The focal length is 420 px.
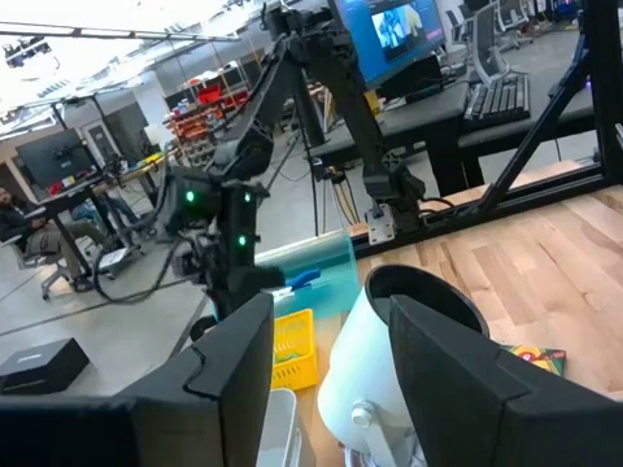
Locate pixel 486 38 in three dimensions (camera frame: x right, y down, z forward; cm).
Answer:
(72.9, -81.9, 179.2)

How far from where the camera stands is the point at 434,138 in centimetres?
83.7

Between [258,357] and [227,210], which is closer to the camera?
[258,357]

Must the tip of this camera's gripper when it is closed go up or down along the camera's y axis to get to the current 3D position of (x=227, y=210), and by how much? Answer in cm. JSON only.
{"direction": "up", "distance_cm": 4.8}

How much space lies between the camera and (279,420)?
44.6 centimetres

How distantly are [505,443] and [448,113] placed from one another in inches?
33.07

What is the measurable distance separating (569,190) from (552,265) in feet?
0.569

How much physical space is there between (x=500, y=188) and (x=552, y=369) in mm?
335

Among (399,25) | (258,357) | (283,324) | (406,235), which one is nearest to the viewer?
(258,357)

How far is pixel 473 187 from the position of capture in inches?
33.92

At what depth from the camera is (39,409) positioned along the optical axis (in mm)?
34

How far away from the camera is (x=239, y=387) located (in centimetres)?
6.9

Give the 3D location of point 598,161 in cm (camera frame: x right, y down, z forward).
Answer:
(45.5, -11.4, 68.3)

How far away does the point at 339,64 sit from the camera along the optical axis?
62.8 cm

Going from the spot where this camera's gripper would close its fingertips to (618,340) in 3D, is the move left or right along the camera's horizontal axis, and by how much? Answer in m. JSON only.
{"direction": "right", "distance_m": 0.316}

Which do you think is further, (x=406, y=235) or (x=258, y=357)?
(x=406, y=235)

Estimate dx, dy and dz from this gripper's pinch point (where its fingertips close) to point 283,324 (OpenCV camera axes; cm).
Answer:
(-4.8, 11.7, 52.1)

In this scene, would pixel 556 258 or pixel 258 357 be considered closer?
pixel 258 357

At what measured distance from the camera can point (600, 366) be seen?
1.417 ft

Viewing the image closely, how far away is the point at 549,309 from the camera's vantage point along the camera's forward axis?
1.687 ft

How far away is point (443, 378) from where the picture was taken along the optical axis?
0.076 m

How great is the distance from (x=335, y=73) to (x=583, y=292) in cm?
44.4

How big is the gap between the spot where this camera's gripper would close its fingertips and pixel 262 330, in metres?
0.028

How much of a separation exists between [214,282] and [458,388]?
46.1 cm

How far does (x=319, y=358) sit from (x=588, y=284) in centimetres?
35.0

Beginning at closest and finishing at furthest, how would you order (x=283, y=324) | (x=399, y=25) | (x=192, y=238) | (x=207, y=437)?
(x=207, y=437) → (x=192, y=238) → (x=283, y=324) → (x=399, y=25)

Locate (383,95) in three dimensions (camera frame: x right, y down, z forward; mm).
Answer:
(166, -322, 989)
